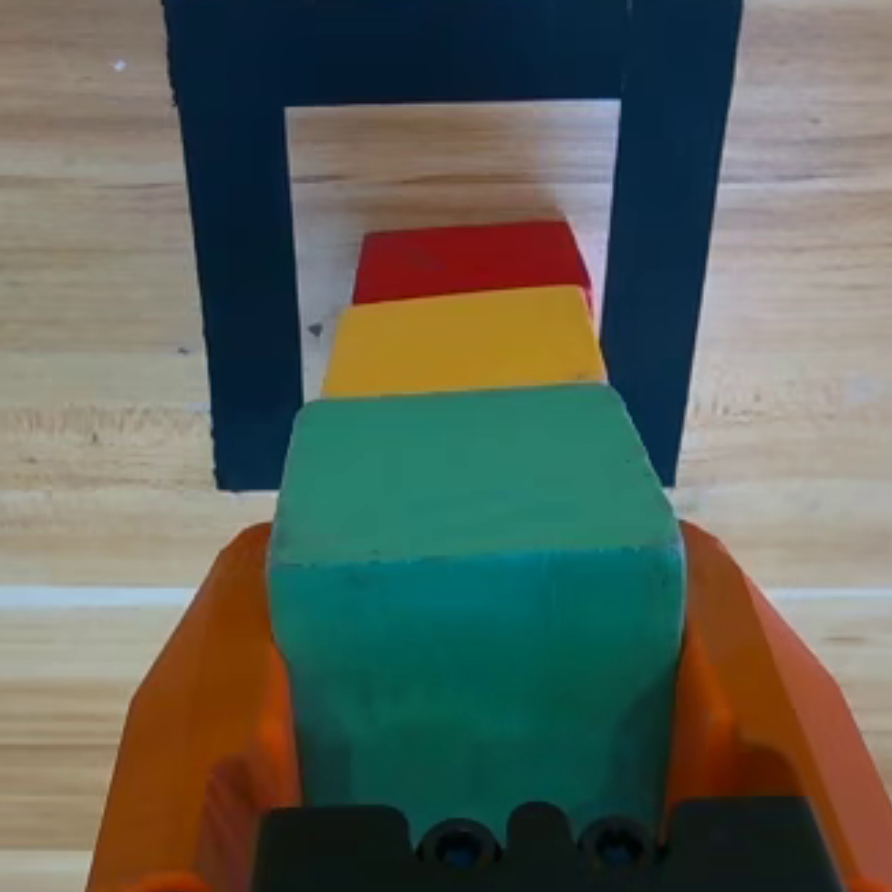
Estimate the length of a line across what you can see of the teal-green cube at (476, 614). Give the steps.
Physical size ~ 4.1 cm
Endpoints: (274, 627), (683, 601)
Apparent size = sqrt((683 - 274)**2 + (627 - 601)**2) = 410 px
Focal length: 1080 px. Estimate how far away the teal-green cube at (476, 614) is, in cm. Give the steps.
Distance from the camera = focal length * physical size / apparent size = 1080 * 4.1 / 410 = 10.8 cm
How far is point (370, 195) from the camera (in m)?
0.21
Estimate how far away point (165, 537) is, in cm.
24.9
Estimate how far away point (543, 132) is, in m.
0.20
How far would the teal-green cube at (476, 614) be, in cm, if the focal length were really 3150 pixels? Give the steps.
Distance from the camera = focal length * physical size / apparent size = 3150 * 4.1 / 410 = 31.5 cm
